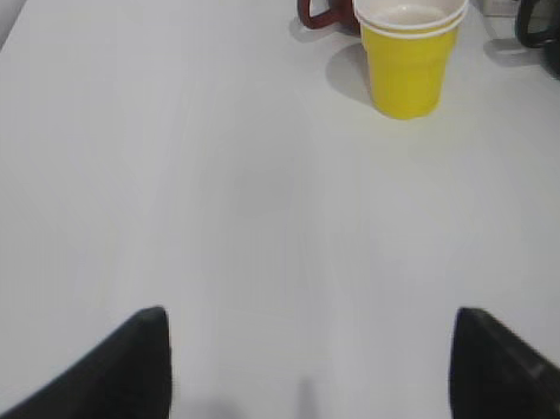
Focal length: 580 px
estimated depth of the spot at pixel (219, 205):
37.8 cm
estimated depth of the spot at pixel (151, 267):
35.2 cm
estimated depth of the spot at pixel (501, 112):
40.3 cm
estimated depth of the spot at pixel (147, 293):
34.0 cm
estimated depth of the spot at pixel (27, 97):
47.8 cm
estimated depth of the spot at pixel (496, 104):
41.0 cm
